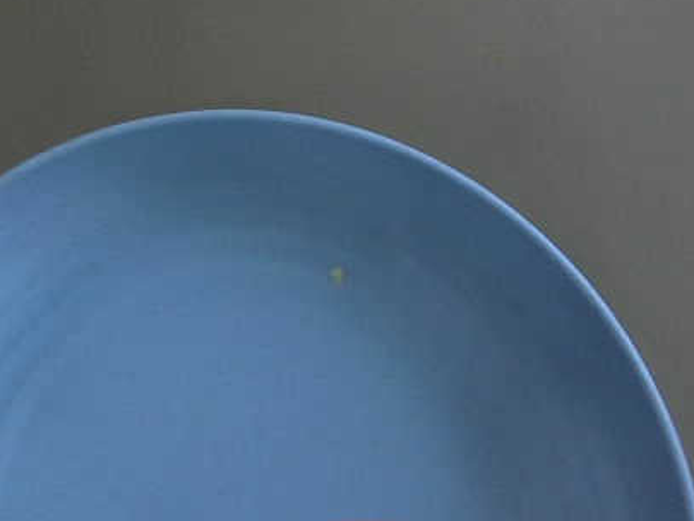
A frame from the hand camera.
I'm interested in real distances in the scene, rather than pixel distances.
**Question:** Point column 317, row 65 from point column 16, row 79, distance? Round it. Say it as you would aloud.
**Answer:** nine centimetres

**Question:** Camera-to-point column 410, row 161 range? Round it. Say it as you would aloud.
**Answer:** twenty centimetres

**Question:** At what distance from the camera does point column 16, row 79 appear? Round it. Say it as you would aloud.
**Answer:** twenty-four centimetres

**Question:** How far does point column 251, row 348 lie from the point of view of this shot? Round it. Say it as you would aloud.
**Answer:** twenty-two centimetres

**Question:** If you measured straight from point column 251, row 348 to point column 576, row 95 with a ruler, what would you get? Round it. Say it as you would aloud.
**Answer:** twelve centimetres

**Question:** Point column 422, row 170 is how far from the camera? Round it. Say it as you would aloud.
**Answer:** twenty centimetres

